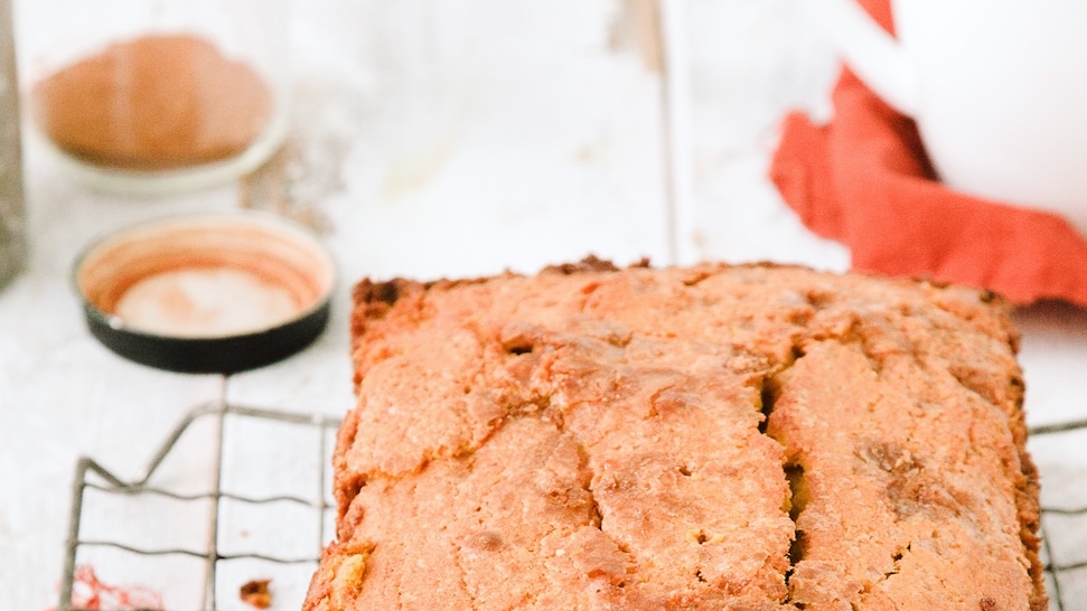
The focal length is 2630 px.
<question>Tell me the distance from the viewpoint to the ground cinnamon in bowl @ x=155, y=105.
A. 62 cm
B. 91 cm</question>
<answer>A.</answer>
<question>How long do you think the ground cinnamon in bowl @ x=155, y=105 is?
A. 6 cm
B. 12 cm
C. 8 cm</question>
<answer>A.</answer>
